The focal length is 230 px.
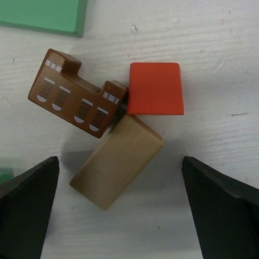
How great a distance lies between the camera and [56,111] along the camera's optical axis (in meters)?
0.119

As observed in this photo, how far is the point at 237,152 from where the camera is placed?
144 mm

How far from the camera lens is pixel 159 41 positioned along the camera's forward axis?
132 mm

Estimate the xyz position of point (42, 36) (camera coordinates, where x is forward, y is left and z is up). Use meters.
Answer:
(0.136, 0.052, 0.055)

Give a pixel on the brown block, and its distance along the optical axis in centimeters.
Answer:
(77, 94), 11.7 centimeters

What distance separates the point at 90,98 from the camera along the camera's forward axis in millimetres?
117

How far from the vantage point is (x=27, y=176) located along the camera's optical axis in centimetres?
10.7

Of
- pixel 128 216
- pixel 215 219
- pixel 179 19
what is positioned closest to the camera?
pixel 215 219

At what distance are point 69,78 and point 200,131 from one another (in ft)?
0.269

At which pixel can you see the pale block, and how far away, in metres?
[125,150], 0.137 metres

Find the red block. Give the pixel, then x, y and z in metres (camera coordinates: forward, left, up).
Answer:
(156,88), at (0.126, -0.014, 0.022)

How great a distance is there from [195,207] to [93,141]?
7.2 centimetres

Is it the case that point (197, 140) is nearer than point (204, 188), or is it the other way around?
point (204, 188)

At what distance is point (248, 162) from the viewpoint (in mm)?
145

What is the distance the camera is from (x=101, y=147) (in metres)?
0.138

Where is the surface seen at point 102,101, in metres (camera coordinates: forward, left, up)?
(0.117, 0.014, 0.014)

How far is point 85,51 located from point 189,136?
0.264 feet

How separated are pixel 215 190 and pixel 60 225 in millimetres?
114

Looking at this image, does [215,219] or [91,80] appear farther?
[91,80]

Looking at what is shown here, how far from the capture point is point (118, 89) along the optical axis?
0.115 meters
